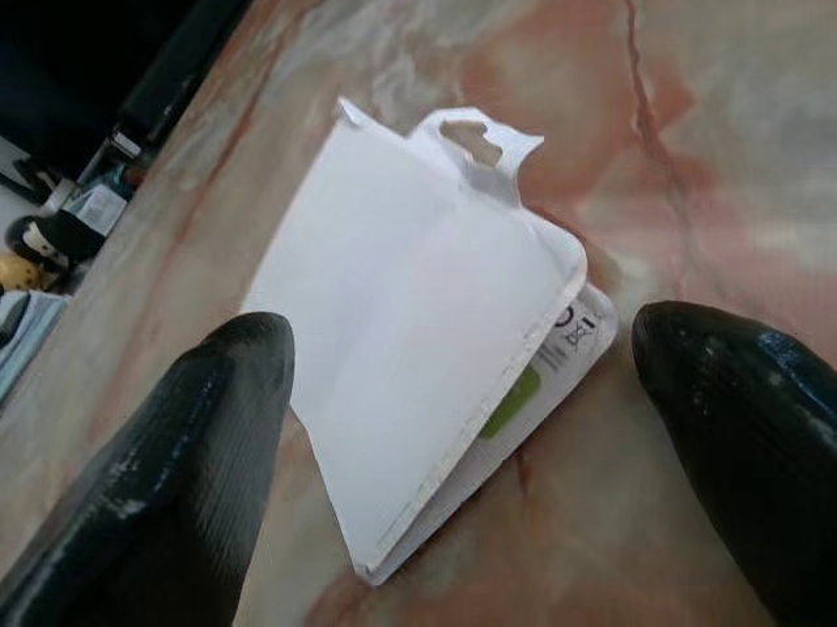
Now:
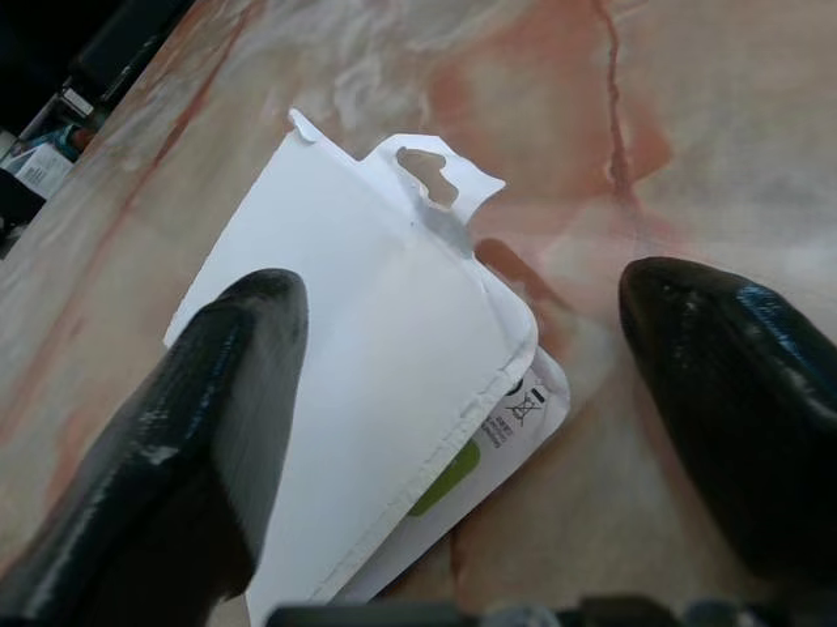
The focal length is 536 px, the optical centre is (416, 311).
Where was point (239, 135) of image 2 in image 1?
[287, 144]
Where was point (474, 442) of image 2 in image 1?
[533, 368]
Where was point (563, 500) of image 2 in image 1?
[616, 408]
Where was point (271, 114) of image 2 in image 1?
[315, 121]
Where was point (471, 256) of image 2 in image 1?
[518, 206]
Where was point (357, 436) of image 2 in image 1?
[425, 380]
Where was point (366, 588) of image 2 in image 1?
[445, 505]
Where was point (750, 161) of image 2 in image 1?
[768, 96]
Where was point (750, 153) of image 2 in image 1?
[768, 89]
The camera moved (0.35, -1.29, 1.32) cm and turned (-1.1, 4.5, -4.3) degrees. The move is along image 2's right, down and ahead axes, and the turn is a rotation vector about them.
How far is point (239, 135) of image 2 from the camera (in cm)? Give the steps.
Same point in image 1: (287, 144)
Lens distortion: small
Corrected for the turn = (287, 144) rotated by (1.1, -4.5, 4.3) degrees = (254, 118)
Shift in y = 118 - 135 = -17 px
Pixels from centre = 118 - 311 = -193 px
Depth = (focal length * move down - pixels from centre * move ahead) / shift = (536 * (-1.29) - (-193) * 1.32) / (-17) = (-691.44 - (-254.76)) / (-17) = -436.68 / (-17) = 25.7 cm
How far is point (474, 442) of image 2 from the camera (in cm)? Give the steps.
Same point in image 1: (533, 368)
Lens distortion: small
Corrected for the turn = (533, 368) rotated by (1.1, -4.5, 4.3) degrees = (485, 364)
Shift in y = 364 - 442 = -78 px
Pixels from centre = 364 - 311 = 53 px
Depth = (focal length * move down - pixels from centre * move ahead) / shift = (536 * (-1.29) - 53 * 1.32) / (-78) = (-691.44 - 69.96) / (-78) = -761.4 / (-78) = 9.8 cm
